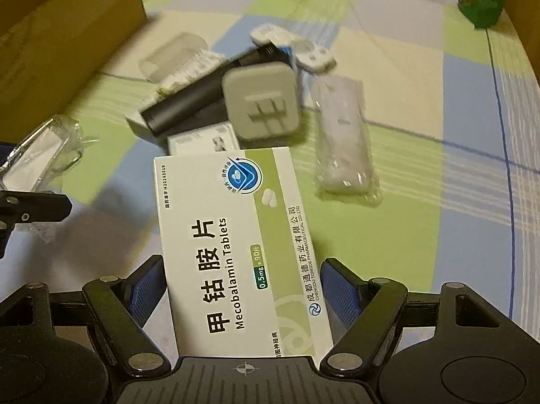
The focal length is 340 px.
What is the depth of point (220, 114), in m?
0.317
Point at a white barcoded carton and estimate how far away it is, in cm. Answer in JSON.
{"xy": [244, 287], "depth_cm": 12.8}
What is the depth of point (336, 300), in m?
0.112
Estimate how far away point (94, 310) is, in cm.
7.5
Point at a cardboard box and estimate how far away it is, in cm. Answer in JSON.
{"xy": [24, 58], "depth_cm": 29.6}
